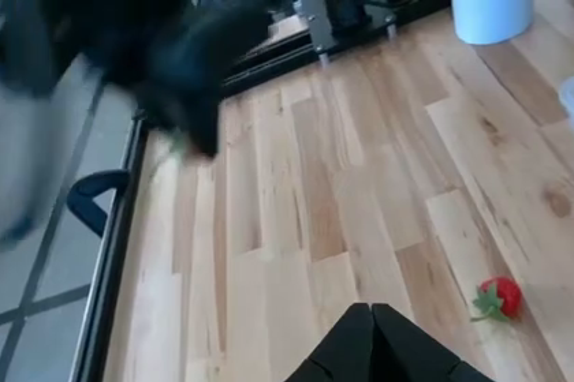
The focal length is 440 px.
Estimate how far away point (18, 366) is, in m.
1.75
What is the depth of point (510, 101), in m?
0.49
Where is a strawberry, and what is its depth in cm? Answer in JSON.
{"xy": [499, 292], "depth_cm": 34.7}
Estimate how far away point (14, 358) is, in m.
1.79
